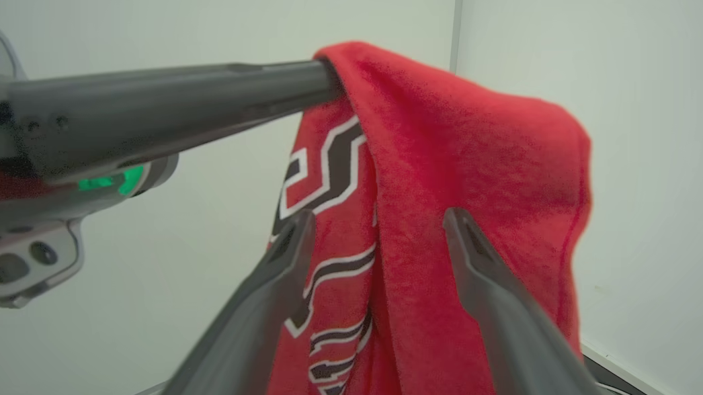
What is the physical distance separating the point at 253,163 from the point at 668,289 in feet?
2.362

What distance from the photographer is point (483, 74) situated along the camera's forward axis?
0.756 metres

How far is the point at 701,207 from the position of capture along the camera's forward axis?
431 millimetres

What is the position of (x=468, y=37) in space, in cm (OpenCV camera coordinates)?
(28.2, -38.1, 77.7)

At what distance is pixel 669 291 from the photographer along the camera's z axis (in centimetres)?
48.2

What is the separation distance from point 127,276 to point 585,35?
863 millimetres

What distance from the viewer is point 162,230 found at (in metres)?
0.584

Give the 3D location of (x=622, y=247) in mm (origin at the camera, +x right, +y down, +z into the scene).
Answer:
(458, 85, 536)

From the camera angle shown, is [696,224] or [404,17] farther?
[404,17]

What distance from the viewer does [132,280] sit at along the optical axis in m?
0.580

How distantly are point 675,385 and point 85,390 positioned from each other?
96.0cm

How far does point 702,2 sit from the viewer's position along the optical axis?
1.270ft

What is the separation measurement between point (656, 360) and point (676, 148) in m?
0.348

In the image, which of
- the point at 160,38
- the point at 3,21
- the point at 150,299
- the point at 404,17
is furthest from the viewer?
the point at 404,17

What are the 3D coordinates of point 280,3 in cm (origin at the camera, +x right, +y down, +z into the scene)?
(-12.2, -33.7, 58.1)

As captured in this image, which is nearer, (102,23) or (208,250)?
(102,23)

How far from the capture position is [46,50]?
0.433 metres

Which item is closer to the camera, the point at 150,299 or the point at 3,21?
the point at 3,21

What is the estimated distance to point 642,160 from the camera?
19.35 inches

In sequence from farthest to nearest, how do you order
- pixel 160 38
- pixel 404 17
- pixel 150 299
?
pixel 404 17 → pixel 150 299 → pixel 160 38

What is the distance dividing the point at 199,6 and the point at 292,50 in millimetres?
165

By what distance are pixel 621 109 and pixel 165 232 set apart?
0.780 metres

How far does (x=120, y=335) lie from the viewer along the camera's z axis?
0.594 m
